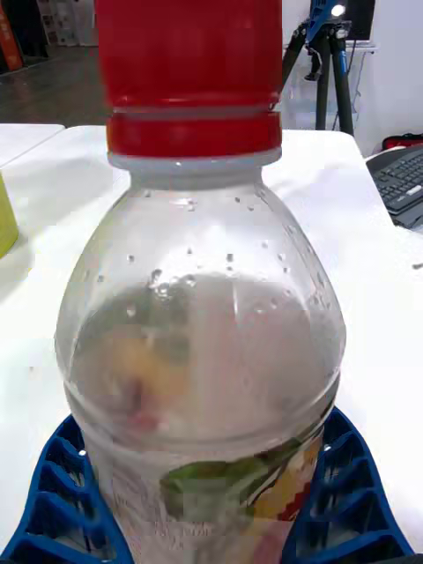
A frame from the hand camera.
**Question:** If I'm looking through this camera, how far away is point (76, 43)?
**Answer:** 516 cm

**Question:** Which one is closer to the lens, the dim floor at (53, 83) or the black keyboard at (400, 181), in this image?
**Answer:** The black keyboard

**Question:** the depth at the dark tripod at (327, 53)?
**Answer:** 106 cm

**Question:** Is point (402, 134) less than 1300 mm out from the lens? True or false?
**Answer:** False

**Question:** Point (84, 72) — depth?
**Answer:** 445 cm

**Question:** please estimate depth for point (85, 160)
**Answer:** 59 cm

